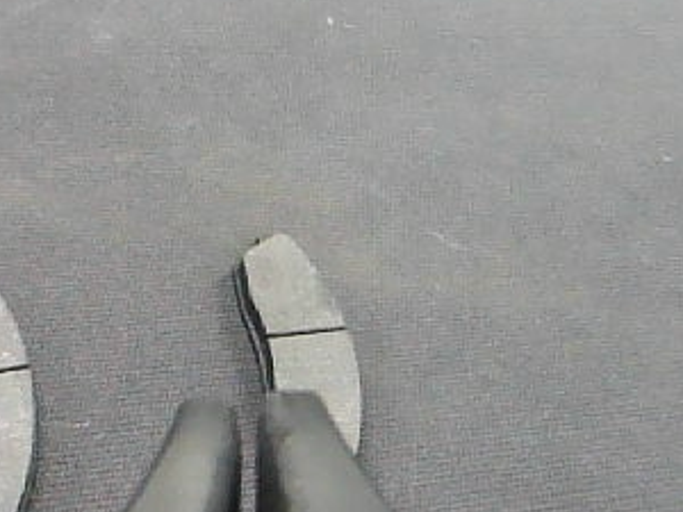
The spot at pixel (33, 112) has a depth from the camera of 47.5 cm.
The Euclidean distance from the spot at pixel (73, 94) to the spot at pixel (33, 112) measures 2.2 cm.
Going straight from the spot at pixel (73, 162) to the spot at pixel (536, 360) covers 20.5 cm.
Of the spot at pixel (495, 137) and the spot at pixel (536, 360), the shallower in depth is the spot at pixel (536, 360).
